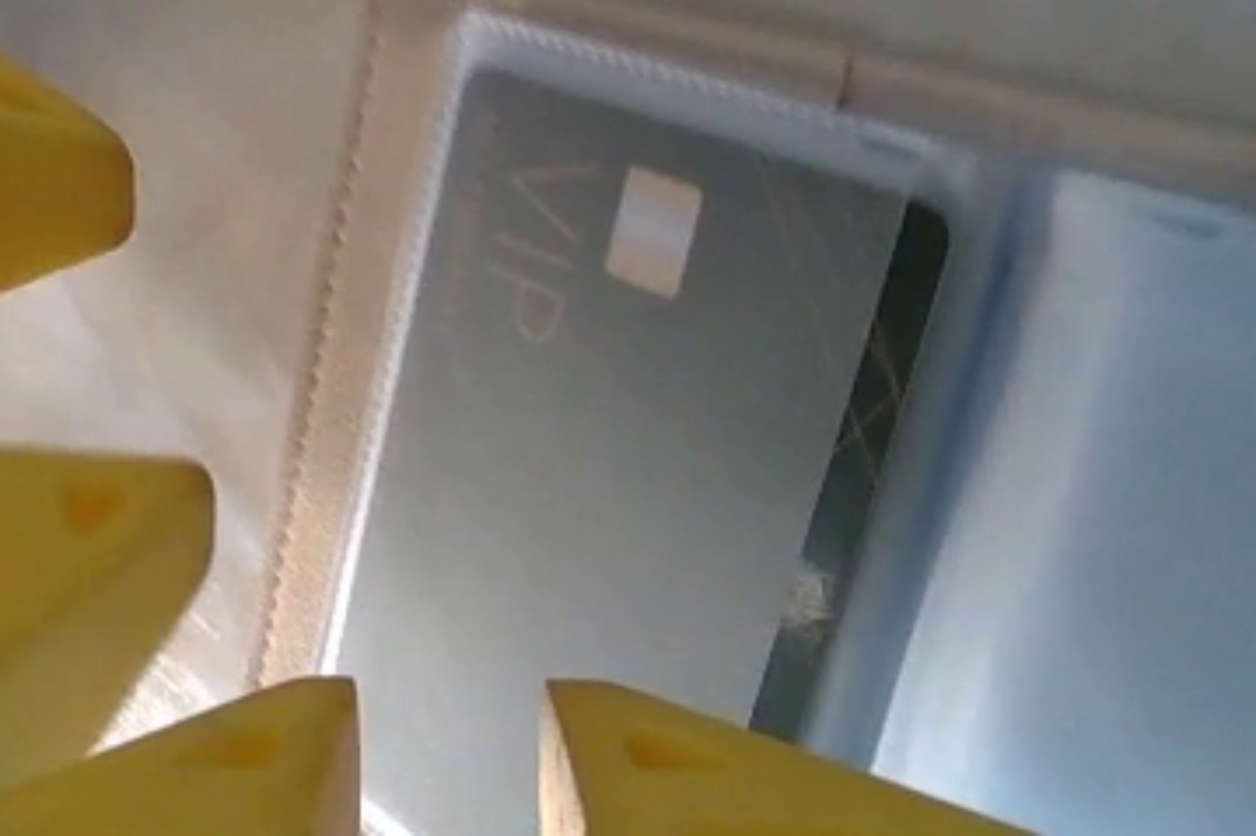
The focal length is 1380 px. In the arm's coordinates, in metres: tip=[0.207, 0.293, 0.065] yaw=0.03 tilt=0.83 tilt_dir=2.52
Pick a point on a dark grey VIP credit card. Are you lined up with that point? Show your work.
Dark grey VIP credit card: pixel (655, 424)
Spot straight below the gripper: (776, 609)
Error right in the image: about -0.013 m
Error up in the image: about 0.016 m
Image right, in the arm's axes = (cos(yaw), sin(yaw)) = (cos(0.03), sin(0.03)) = (1.000, 0.030)
Image up, in the arm's axes = (-sin(yaw), cos(yaw)) = (-0.030, 1.000)
Move = error right * image right + error up * image up = -0.013 * (1.000, 0.030) + 0.016 * (-0.030, 1.000) = (-0.013, 0.016) m
New position = tip + move = (0.207, 0.293) + (-0.013, 0.016) = (0.194, 0.309) m
Length of the move = sqrt((-0.013)^2 + 0.016^2) = 0.021 m
Lined up (within 0.02 m)? 0.021 >= 0.02, so no
